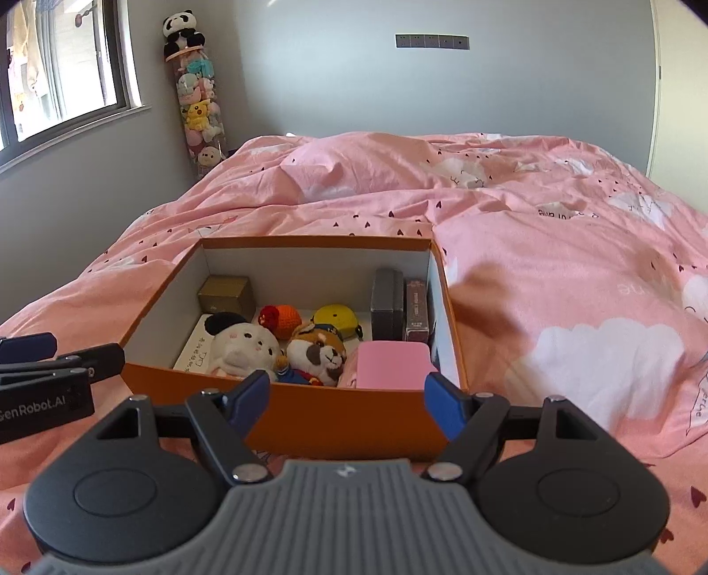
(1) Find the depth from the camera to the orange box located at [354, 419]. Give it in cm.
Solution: 24.3cm
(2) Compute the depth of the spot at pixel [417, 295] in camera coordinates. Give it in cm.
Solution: 38.6cm
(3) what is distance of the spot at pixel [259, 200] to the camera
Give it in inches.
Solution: 28.8in
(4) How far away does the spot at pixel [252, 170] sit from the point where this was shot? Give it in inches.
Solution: 37.4in
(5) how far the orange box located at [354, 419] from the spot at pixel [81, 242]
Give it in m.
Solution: 1.656m
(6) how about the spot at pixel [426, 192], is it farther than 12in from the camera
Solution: yep
